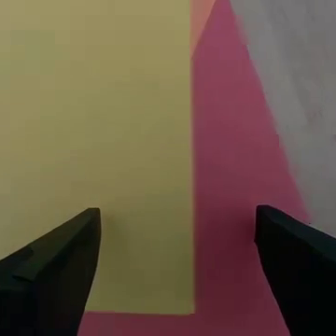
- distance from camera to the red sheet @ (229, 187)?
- 11.9 cm
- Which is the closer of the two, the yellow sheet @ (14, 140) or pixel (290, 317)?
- pixel (290, 317)
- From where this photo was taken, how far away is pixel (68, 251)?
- 7.2 cm
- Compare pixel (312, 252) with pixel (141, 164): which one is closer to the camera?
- pixel (312, 252)
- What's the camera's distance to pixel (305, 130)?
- 12.1 cm
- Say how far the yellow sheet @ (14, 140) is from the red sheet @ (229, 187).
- 9.0 cm
